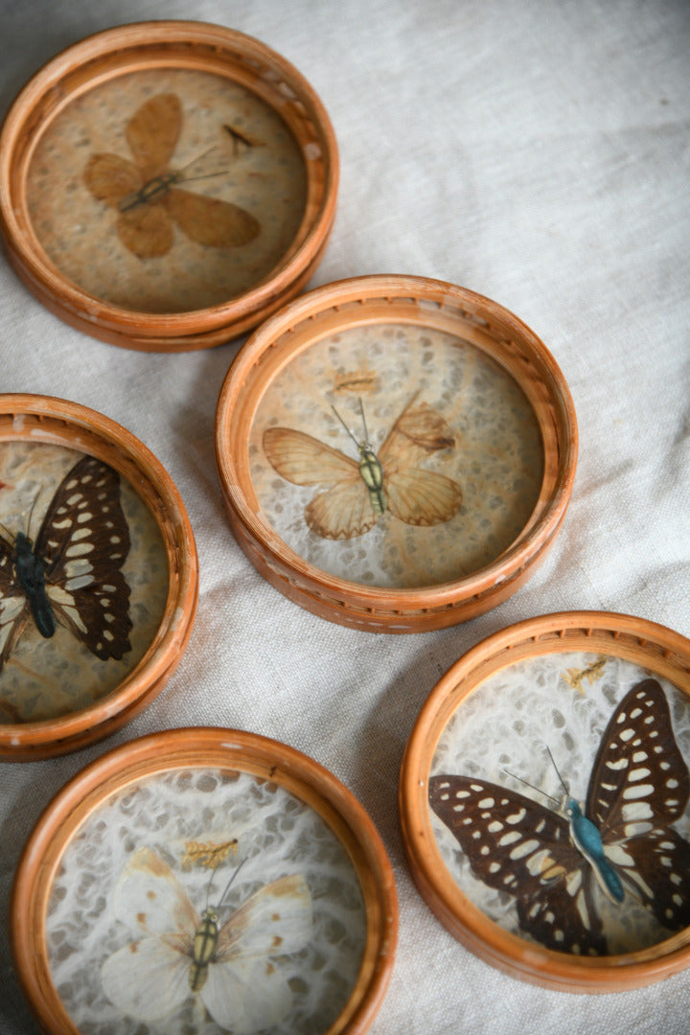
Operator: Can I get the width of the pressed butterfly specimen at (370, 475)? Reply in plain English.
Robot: Approximately 4.7 centimeters.
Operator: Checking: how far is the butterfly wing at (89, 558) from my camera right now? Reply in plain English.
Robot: Depth: 36.5 centimeters.
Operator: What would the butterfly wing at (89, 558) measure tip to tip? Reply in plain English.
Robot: It's 5.1 centimeters long.
